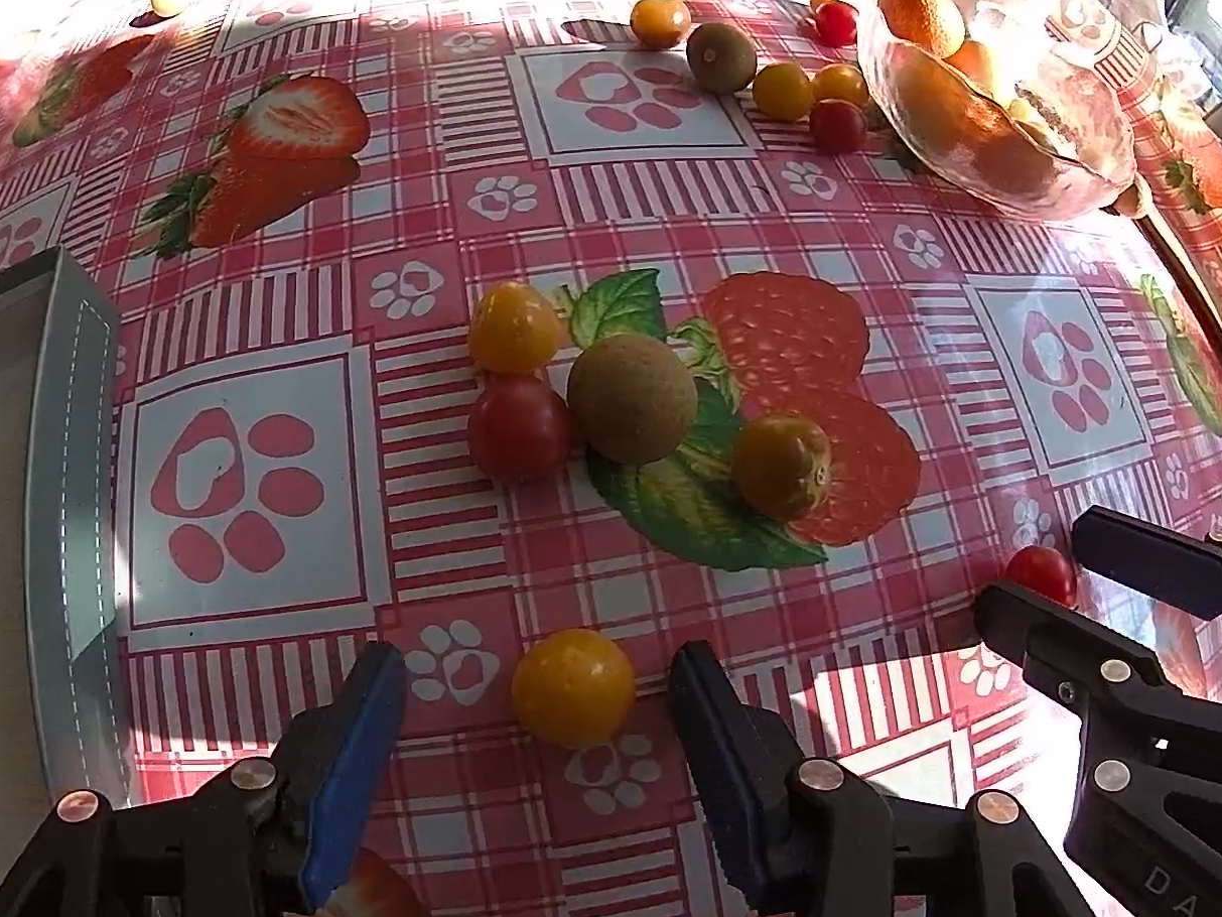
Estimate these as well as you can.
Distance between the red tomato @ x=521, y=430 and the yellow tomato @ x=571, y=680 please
Approximately 0.050 m.

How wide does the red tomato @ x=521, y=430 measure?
Approximately 0.022 m.

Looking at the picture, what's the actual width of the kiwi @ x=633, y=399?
Approximately 0.025 m.

